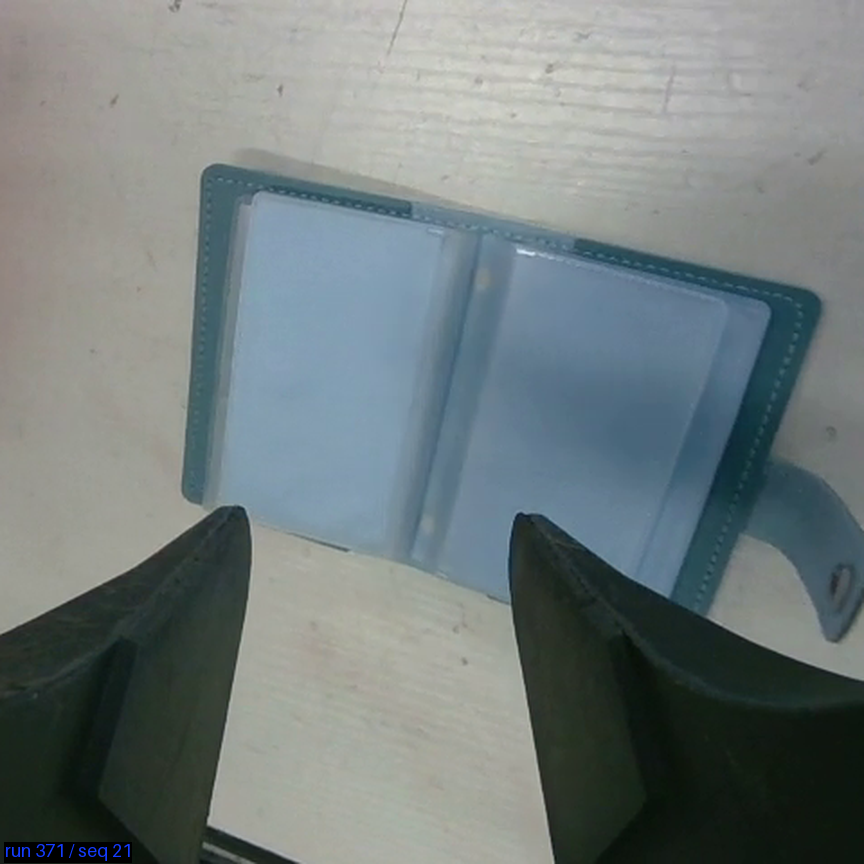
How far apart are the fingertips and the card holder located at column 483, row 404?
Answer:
About 69 mm.
